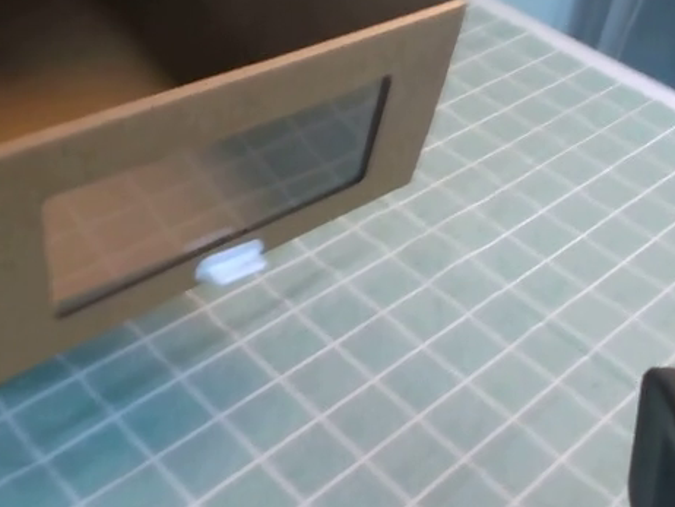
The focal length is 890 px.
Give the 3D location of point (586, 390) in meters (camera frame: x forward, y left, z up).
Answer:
(0.586, -0.165, -0.091)

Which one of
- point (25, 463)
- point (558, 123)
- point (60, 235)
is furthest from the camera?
point (558, 123)

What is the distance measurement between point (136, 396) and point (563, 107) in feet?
1.625

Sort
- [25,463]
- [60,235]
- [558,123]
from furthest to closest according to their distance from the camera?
[558,123] → [25,463] → [60,235]

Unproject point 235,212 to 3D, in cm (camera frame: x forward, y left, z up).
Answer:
(42.5, 4.8, 2.0)

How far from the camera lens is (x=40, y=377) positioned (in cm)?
56.3

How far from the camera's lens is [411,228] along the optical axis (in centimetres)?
69.8

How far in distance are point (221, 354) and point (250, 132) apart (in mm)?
232

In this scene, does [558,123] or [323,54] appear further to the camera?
[558,123]

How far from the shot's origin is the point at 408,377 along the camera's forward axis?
58.7cm

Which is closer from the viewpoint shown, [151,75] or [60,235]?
[60,235]

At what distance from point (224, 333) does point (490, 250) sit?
0.217 m

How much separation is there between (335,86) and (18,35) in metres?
0.249

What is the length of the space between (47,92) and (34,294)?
191 mm

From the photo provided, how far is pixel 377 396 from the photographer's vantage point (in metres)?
0.573

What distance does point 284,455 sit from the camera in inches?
21.17

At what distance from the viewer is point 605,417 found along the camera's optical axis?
0.571 m

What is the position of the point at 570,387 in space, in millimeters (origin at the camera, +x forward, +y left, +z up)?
(587, -155, -90)

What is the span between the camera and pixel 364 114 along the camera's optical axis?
0.436 meters

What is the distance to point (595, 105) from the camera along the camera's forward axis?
844mm

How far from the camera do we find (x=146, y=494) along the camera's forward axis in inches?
19.95

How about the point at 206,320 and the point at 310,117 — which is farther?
the point at 206,320

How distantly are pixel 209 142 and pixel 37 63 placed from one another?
0.215m
